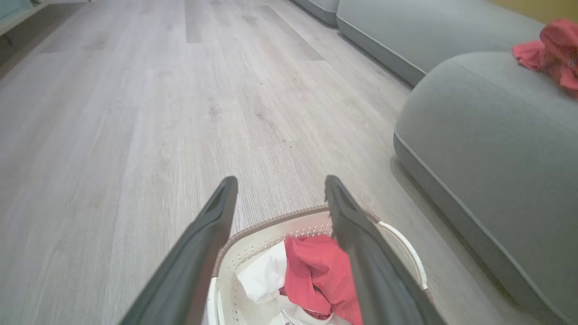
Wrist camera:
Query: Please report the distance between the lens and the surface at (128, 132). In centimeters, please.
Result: 72.7 centimeters
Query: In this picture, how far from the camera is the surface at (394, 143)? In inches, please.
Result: 25.7 inches
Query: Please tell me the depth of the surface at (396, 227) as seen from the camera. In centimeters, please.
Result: 56.0 centimeters
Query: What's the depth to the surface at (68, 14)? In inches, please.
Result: 61.0 inches
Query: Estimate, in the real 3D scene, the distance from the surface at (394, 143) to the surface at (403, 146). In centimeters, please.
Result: 4.2 centimeters
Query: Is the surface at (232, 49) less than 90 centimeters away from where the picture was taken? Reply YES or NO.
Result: NO
